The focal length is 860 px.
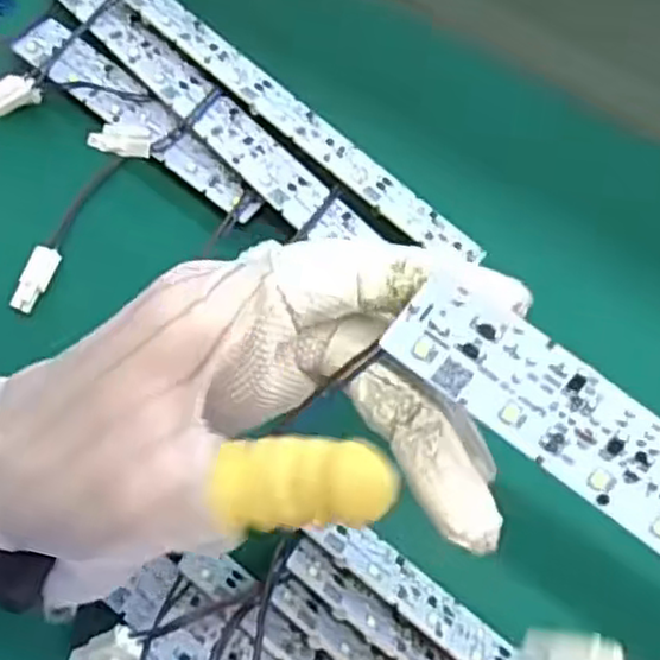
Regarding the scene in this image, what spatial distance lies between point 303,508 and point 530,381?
0.189ft

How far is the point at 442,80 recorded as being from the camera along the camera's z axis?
1.187 feet

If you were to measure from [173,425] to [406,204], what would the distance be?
0.17 meters

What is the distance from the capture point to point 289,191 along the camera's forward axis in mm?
329

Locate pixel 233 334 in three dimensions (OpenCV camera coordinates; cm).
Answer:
(-2.3, 0.1, 19.9)

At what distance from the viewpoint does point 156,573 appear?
303mm

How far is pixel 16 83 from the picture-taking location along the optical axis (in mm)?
327

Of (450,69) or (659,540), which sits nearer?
(659,540)

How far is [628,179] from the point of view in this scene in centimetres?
36.2

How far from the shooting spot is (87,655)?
280 mm

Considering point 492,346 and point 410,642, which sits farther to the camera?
point 410,642

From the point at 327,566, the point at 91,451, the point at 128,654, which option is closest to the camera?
the point at 91,451

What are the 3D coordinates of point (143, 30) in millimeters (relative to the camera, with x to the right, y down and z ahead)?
(-80, -128, 352)

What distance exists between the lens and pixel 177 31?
34.6 cm

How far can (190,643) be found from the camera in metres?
0.29

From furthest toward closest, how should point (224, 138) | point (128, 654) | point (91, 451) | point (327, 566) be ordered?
point (224, 138), point (327, 566), point (128, 654), point (91, 451)

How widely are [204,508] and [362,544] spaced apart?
12.6cm

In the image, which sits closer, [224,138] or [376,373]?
[376,373]

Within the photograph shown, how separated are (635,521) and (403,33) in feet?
0.75

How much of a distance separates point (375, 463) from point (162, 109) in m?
0.21

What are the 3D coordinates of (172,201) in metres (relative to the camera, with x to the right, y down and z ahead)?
(-0.064, -0.052, 0.342)

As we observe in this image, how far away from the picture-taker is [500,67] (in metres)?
0.36

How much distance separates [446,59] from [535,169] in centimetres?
5.9
